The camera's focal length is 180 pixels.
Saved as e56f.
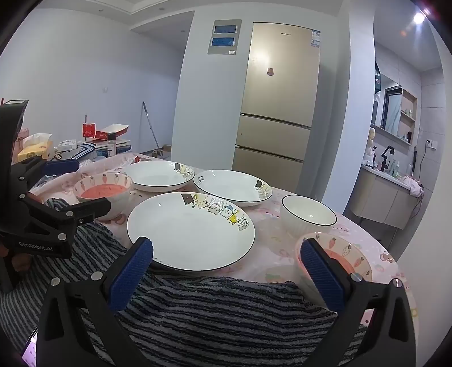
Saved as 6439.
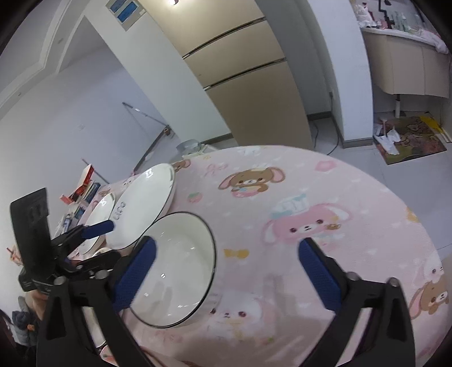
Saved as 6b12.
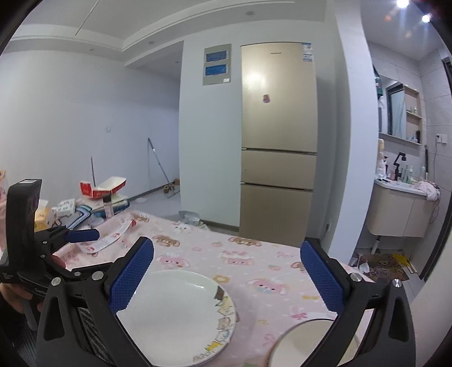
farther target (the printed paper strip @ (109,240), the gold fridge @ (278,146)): the gold fridge
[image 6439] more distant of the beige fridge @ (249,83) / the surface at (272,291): the beige fridge @ (249,83)
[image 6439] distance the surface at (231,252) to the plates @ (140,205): 266mm
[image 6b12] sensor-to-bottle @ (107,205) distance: 562mm
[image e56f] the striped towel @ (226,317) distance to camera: 114mm
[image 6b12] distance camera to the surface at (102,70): 1738mm
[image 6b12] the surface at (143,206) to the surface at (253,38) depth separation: 1216mm
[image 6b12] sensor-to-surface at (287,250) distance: 456mm
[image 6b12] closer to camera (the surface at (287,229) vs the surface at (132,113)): the surface at (287,229)
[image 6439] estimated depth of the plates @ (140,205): 360mm
